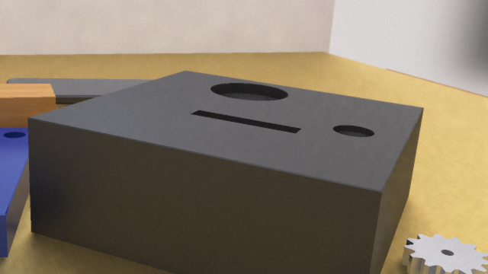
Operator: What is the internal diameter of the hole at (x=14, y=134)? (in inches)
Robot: 0.5 inches
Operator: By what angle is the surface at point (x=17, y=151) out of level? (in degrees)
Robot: 0 degrees
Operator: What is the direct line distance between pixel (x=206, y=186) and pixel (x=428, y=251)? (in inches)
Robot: 4.5 inches
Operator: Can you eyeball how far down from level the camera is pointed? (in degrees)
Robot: 17 degrees
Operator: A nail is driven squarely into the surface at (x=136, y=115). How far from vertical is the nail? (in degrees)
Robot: 0 degrees
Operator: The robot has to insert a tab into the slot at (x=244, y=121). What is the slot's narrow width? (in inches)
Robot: 0.4 inches
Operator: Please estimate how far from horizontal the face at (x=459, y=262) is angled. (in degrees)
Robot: 0 degrees
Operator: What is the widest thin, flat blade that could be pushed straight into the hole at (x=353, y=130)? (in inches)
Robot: 0.8 inches
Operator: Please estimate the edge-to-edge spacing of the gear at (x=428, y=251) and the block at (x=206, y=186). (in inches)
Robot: 0.3 inches
